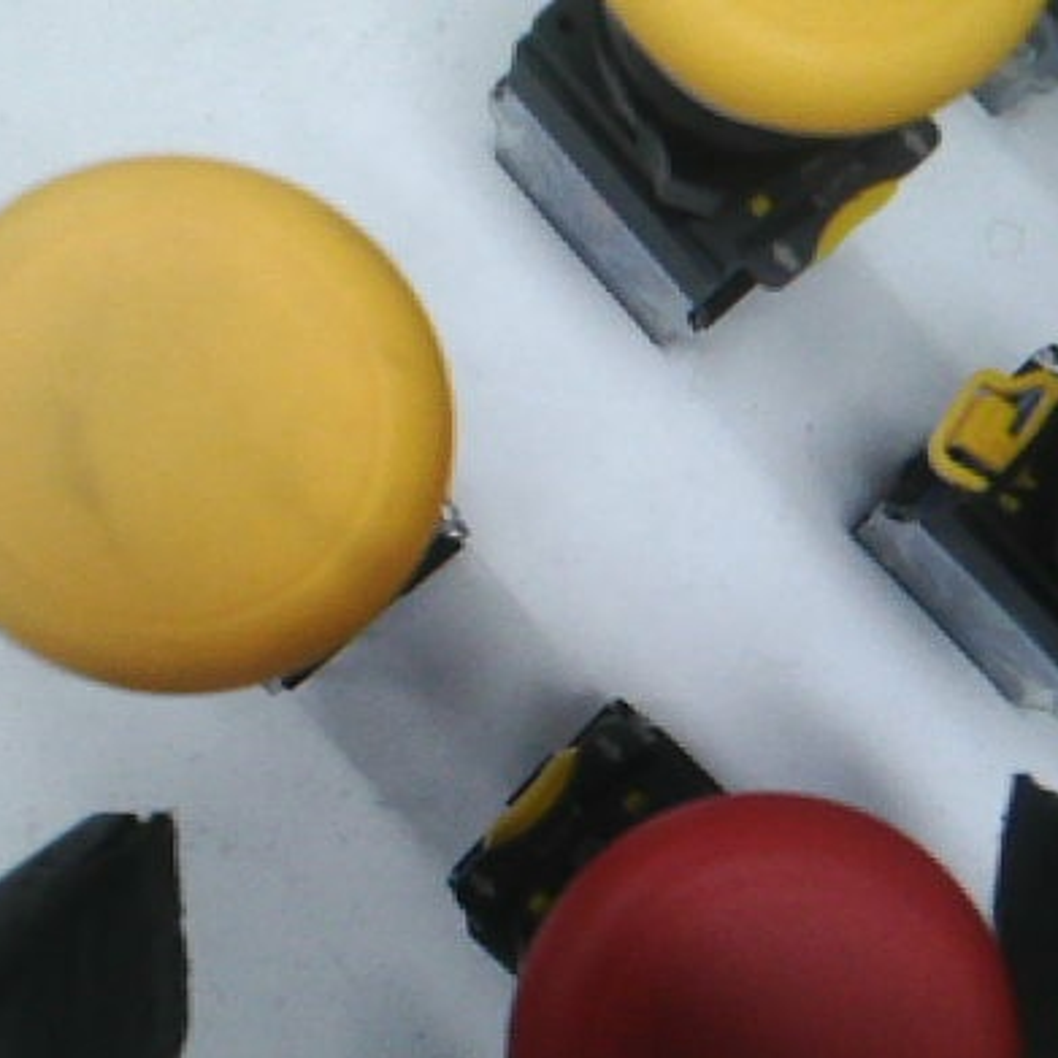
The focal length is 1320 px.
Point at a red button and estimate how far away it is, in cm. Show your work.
Pixel: (761, 1056)
Endpoints: (510, 1047), (1018, 1047)
Size in the image = 1018 - 510 = 508 px
True size ≈ 3.8 cm
Distance from the camera = focal length × true size / size in the image = 1320 × 3.8 / 508 = 9.9 cm
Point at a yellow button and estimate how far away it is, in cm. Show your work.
Pixel: (179, 399)
Endpoints: (174, 158), (174, 688)
Size in the image = 688 - 158 = 530 px
True size ≈ 3.7 cm
Distance from the camera = focal length × true size / size in the image = 1320 × 3.7 / 530 = 9.2 cm
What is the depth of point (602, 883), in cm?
9.7
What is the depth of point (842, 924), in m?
0.10
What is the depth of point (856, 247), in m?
0.17
